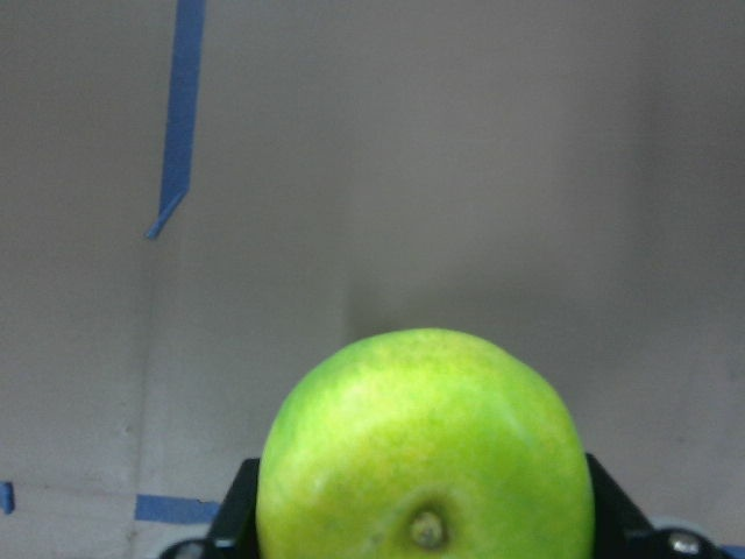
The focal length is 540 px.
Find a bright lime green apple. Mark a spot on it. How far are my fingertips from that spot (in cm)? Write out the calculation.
Where the fingertips would meet: at (414, 474), depth ≈ 16.0 cm
Bright lime green apple: at (420, 445), depth ≈ 11.4 cm
Forward = object depth − fingertip depth = 11.4 − 16.0 = -4.6 cm
Right of the fingertips ≈ -0.2 cm
Down from the fingertips ≈ -2.3 cm
Total distance = √(forward² + right² + down²) = √((-4.6)² + (-0.2)² + (-2.3)²) = 5.1 cm
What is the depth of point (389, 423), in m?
0.116
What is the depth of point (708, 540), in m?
0.102
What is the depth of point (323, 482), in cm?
11.4
